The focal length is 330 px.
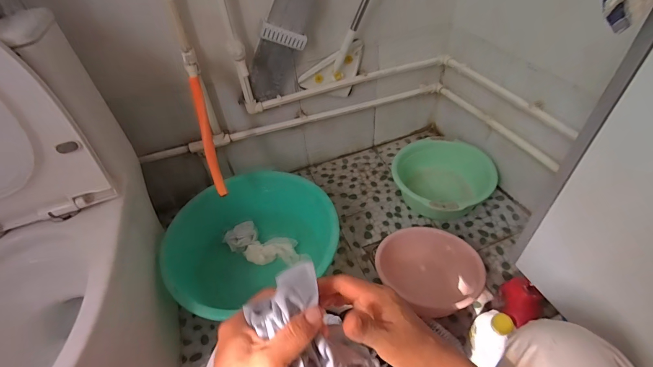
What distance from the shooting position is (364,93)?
3.620 ft

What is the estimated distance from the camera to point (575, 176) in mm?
388

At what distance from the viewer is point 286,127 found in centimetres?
109.6

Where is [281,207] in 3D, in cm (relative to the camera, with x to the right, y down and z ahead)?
(-13.4, 7.1, 98.1)

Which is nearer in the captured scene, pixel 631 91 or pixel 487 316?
pixel 631 91

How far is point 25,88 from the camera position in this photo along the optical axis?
55.6cm

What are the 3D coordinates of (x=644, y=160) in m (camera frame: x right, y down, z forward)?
(0.316, -0.023, 0.326)

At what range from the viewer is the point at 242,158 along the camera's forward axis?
44.02 inches

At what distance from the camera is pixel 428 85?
3.776ft

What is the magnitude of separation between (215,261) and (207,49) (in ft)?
1.914

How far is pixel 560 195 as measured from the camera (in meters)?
0.413

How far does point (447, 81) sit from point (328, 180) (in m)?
0.532

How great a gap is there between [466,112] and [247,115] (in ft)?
2.373

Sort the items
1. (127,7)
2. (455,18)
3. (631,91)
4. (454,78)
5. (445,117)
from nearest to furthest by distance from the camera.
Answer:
(631,91)
(127,7)
(455,18)
(454,78)
(445,117)

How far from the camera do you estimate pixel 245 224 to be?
40.69 inches

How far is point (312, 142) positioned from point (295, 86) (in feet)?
0.741

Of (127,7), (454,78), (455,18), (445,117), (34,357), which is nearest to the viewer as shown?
(34,357)

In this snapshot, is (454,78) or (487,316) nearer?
(487,316)

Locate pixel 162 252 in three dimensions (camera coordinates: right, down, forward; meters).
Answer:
(-0.400, 0.168, 0.798)

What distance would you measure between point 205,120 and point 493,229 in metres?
0.878

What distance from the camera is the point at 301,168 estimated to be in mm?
1224

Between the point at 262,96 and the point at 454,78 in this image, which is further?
the point at 454,78

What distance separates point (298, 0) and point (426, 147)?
56.1 centimetres
